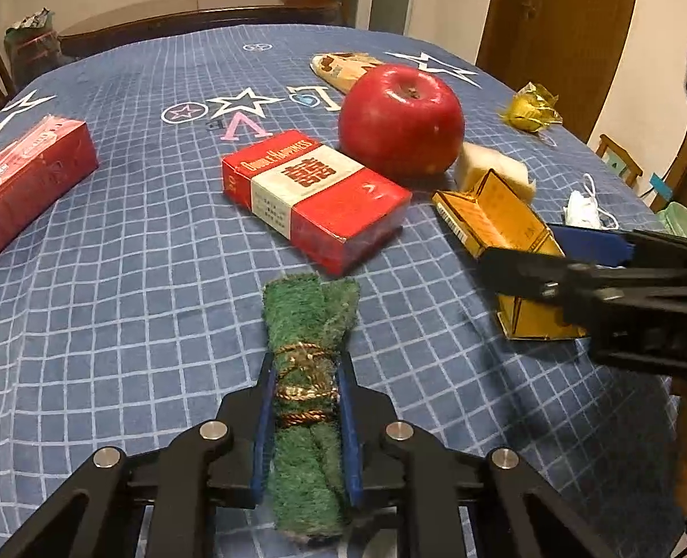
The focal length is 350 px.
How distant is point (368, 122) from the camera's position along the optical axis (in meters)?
0.183

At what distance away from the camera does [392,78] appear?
0.598 ft

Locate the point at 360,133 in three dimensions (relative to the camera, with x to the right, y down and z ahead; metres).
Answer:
(0.011, -0.082, 0.188)

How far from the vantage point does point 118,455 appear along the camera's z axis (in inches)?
2.23

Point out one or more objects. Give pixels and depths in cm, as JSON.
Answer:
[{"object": "gold box", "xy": [501, 233], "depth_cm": 17.6}, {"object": "worktop", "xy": [135, 285], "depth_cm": 13.9}, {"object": "apple", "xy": [401, 119], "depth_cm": 17.6}]

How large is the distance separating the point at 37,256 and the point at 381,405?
0.619ft

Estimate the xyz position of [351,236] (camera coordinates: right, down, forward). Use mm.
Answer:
(4, -18, 149)

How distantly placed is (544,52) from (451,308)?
2.073 meters

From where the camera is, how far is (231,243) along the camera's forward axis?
163 mm

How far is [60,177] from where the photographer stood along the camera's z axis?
16.3 centimetres

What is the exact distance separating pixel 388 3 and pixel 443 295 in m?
2.479

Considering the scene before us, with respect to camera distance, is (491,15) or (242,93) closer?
(242,93)

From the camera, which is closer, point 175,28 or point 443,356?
point 443,356

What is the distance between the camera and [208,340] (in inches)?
5.07

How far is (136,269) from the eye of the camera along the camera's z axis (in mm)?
145

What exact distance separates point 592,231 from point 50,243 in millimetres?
301

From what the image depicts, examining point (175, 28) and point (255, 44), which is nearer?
point (255, 44)

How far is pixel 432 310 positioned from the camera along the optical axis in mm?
155
